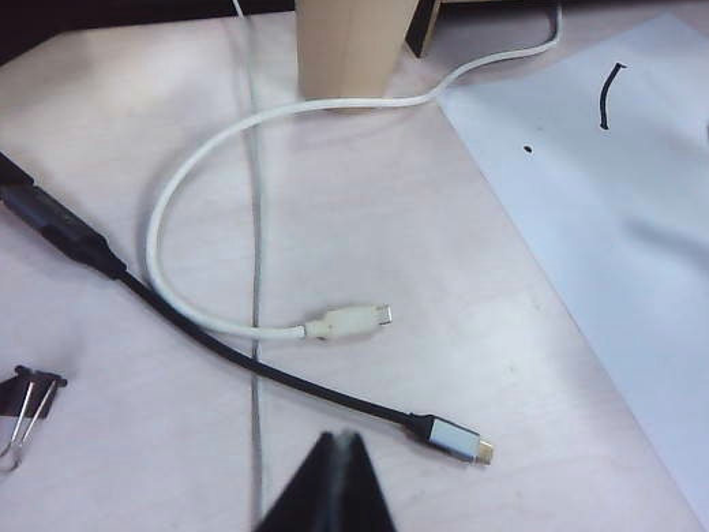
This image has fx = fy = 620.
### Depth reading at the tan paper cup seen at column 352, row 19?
307 mm

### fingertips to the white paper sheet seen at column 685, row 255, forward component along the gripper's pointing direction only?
229 mm

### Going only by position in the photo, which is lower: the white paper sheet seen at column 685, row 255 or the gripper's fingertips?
the gripper's fingertips

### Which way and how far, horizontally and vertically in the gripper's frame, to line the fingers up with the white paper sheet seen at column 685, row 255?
165 mm right; 114 mm down

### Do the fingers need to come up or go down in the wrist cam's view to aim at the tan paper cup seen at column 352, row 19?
up

